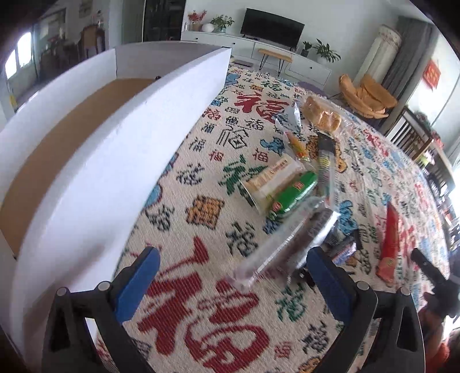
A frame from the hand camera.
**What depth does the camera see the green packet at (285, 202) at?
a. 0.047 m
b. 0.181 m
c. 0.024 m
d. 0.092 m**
b

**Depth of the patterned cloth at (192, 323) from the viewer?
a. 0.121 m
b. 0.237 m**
a

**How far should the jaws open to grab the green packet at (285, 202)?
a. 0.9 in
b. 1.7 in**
a

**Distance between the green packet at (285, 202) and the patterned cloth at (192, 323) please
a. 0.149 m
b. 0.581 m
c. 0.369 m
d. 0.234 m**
a

